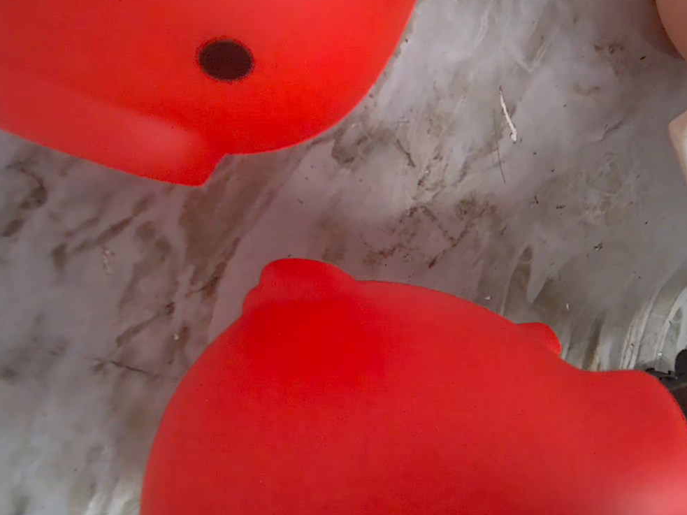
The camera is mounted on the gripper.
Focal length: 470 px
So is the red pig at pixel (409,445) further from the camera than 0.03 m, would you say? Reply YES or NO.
YES
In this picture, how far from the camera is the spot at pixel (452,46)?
That's 16.9 cm.
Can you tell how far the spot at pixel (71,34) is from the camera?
Depth: 6.7 cm.
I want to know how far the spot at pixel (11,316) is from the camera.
Somewhere near 13.4 cm.
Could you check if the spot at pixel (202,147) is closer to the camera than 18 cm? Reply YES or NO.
YES
